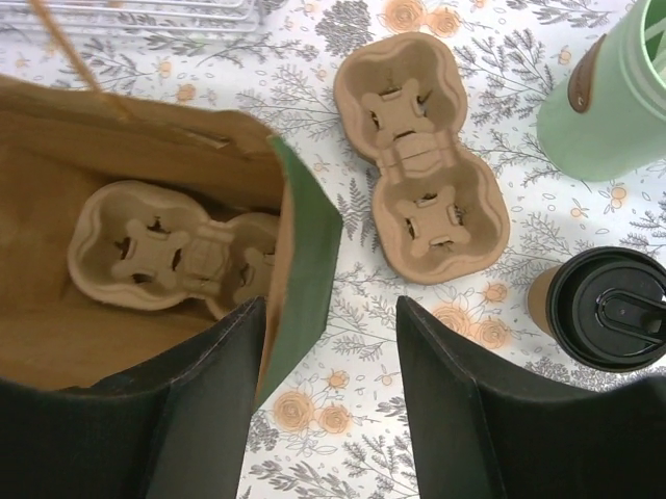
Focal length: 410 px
point [180, 331] or point [226, 72] nearer to camera
Reply in plain English.
Point [180, 331] and point [226, 72] differ in depth, and the closer of them is point [180, 331].
What's the camera's distance to point [431, 174]? Answer in cm. Reply in plain English.
Point [431, 174] appears at a camera distance of 34.2 cm.
Which is the more faraway one, point [447, 61] or point [168, 97]? Reply in plain English.
Of point [447, 61] and point [168, 97], the more remote from the camera is point [168, 97].
How far away does point [416, 209] sit from the point where this was shot? Answer in cm. Reply in plain English.
Measured from the camera, point [416, 209] is 37.8 cm away.
